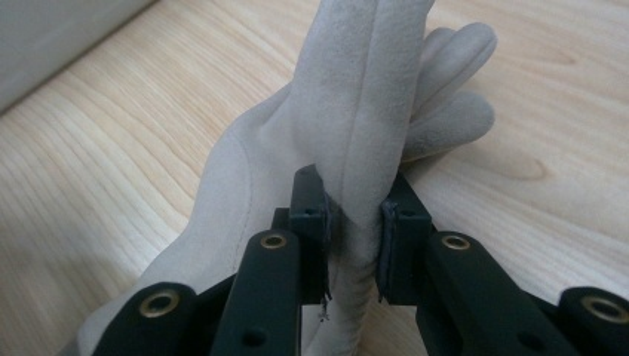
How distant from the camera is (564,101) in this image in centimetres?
14.5

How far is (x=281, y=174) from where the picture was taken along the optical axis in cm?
12.7

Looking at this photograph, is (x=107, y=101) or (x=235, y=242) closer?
(x=235, y=242)

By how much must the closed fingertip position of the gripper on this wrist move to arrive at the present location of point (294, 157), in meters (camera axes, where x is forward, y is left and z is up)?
(0.008, 0.016, 0.014)

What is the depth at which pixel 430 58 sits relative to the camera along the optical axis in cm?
10.5

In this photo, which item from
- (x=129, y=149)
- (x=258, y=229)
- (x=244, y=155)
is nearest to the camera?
(x=258, y=229)

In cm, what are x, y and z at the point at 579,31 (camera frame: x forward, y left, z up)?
(16.1, -13.3, 7.3)

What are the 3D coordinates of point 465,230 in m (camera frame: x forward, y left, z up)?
(0.127, -0.060, -0.021)

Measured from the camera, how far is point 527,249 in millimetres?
120

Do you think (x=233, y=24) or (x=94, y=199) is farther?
(x=233, y=24)

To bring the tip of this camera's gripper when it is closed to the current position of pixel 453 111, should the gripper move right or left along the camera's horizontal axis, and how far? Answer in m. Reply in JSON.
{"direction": "right", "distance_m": 0.037}

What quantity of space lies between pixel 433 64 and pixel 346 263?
0.224ft

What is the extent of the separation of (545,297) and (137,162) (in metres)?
0.19

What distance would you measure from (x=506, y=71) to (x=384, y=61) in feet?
0.38

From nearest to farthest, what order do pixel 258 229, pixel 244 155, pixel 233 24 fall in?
pixel 258 229 < pixel 244 155 < pixel 233 24

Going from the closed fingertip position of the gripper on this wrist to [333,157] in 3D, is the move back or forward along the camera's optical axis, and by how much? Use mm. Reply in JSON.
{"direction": "back", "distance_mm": 24}

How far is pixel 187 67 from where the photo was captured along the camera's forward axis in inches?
7.74

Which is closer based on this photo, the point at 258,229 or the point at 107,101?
the point at 258,229

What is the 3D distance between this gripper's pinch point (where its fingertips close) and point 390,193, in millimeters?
30

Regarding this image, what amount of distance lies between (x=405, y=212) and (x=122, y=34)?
0.24 m

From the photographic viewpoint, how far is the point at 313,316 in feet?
0.32

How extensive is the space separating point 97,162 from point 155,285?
0.15 m

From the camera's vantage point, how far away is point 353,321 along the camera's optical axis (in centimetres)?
9.4

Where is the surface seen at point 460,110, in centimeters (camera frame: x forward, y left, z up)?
(10.5, -4.8, 2.2)

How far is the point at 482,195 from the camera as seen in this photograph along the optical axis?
13.2cm

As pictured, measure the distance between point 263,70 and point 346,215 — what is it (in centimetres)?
12.7

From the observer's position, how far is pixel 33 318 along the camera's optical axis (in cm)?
14.1
